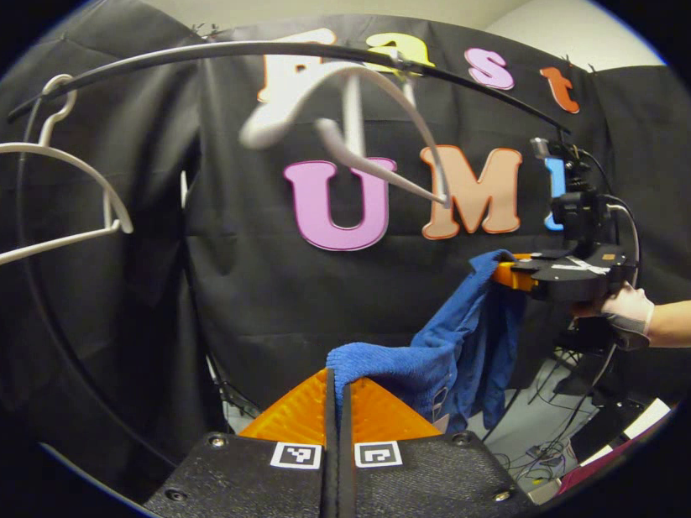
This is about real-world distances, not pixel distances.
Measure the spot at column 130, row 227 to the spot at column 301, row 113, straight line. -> 566 millimeters
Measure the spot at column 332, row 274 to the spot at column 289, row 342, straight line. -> 322 millimeters
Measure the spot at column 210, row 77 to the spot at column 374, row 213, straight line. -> 740 millimeters
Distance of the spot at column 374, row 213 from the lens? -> 742 millimeters
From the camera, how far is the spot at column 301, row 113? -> 633 millimeters
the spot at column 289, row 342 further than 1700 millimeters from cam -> No
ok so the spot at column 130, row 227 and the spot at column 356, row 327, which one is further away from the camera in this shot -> The spot at column 356, row 327
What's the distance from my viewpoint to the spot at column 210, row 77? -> 585 millimeters
